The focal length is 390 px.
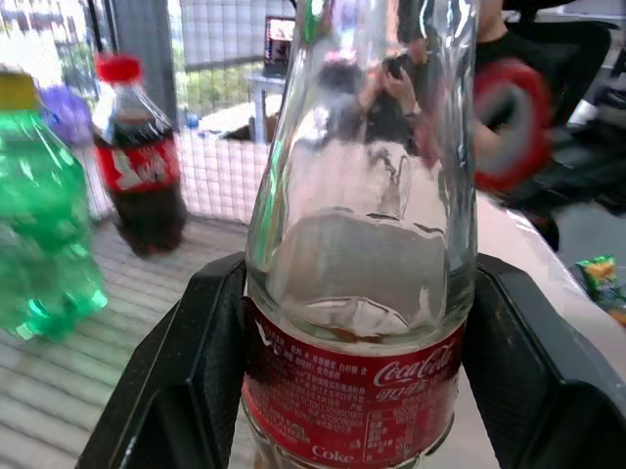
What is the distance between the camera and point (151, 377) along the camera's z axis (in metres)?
0.06

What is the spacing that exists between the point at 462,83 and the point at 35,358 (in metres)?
0.28

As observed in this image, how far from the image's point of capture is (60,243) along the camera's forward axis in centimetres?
21.7

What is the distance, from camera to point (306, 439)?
0.245 feet

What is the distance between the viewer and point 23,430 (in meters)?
0.20

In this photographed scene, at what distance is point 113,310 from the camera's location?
27.7cm

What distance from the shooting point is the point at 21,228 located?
0.661 feet

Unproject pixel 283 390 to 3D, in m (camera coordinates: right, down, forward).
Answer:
(-0.006, 0.030, 0.074)

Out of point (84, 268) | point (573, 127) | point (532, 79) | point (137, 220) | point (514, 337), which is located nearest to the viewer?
point (514, 337)

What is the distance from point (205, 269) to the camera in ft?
0.27

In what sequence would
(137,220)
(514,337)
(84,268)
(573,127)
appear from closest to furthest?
(514,337) → (573,127) → (84,268) → (137,220)

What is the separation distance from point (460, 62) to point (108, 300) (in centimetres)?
29.0

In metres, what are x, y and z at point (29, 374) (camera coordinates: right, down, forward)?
(-0.165, 0.082, 0.224)

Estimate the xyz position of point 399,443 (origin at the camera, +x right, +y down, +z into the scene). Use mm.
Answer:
(17, 40, 74)

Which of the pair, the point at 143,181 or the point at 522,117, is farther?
the point at 143,181

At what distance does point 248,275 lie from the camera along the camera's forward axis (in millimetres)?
79

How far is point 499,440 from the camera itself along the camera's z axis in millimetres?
69

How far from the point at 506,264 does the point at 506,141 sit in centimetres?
8.8

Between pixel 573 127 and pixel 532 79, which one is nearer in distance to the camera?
pixel 532 79

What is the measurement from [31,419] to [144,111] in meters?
0.20

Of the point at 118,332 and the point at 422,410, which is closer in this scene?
the point at 422,410

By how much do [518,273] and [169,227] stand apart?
0.995 feet
